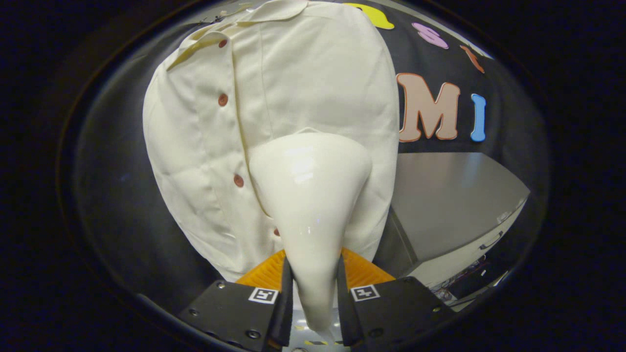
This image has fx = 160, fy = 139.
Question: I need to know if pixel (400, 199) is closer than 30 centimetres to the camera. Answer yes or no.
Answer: Yes.

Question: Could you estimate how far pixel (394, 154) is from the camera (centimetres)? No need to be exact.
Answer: Estimated at 14 centimetres.

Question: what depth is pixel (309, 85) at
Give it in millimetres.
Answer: Its depth is about 115 millimetres.

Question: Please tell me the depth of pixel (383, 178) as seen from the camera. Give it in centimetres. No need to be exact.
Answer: Close to 15 centimetres.

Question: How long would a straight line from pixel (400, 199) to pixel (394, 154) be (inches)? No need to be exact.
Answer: About 4 inches.

